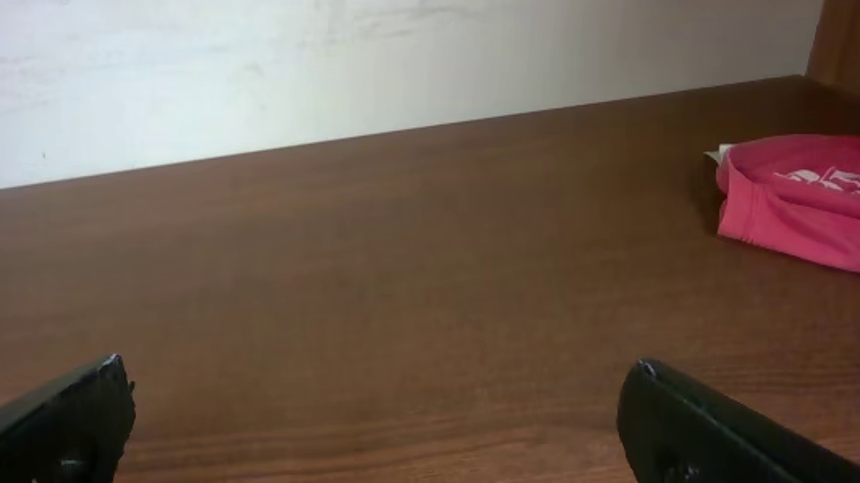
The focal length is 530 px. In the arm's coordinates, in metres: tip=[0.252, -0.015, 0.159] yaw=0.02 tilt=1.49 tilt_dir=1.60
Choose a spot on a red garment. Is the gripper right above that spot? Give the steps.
Red garment: at (817, 201)
Going straight down, the gripper lands: below the image
Error right in the image: about 0.305 m
Error up in the image: about 0.263 m
Image right, in the arm's axes = (cos(yaw), sin(yaw)) = (cos(0.02), sin(0.02)) = (1.000, 0.020)
Image up, in the arm's axes = (-sin(yaw), cos(yaw)) = (-0.020, 1.000)
Move = error right * image right + error up * image up = 0.305 * (1.000, 0.020) + 0.263 * (-0.020, 1.000) = (0.300, 0.269) m
New position = tip + move = (0.252, -0.015) + (0.300, 0.269) = (0.552, 0.254) m
Length of the move = sqrt(0.300^2 + 0.269^2) = 0.403 m
Lined up (within 0.02 m)? 0.403 >= 0.02, so no
